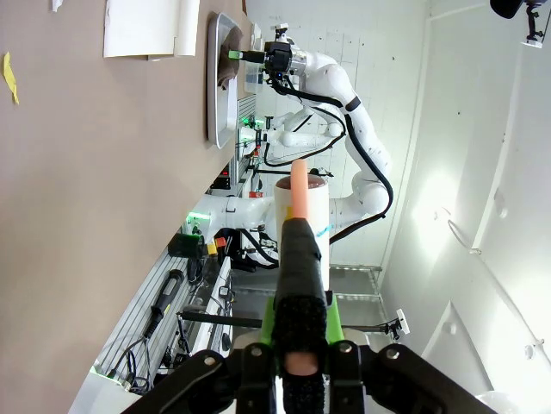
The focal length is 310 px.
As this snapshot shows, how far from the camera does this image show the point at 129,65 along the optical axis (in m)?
0.349

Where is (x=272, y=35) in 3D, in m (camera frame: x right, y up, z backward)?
(-0.039, 2.135, -3.384)

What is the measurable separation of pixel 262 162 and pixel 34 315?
266.5 cm

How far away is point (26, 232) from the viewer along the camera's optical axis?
20.6cm

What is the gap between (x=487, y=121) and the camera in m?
2.059

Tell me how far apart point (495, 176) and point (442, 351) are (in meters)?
1.597

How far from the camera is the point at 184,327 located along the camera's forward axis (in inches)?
40.16

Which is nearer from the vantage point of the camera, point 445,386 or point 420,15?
point 445,386

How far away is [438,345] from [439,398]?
9.935 feet

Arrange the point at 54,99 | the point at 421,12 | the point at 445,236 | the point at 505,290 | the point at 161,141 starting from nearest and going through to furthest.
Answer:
the point at 54,99, the point at 161,141, the point at 505,290, the point at 445,236, the point at 421,12

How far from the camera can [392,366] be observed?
0.090 metres

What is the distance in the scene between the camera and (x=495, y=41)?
1821mm

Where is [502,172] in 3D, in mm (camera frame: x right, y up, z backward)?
(1679, 294, -1873)

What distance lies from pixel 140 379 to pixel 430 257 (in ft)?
9.940

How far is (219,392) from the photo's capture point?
0.317 ft

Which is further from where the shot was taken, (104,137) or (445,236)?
(445,236)

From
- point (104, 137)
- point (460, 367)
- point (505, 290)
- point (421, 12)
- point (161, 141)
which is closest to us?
point (104, 137)

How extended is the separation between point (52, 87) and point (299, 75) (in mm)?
761

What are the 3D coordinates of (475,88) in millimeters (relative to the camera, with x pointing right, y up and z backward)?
(1775, 1093, -2220)

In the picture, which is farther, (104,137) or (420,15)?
(420,15)

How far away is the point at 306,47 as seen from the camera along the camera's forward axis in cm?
338.7

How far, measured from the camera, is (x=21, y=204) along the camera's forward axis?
7.80 inches

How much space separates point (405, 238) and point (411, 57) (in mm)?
2288
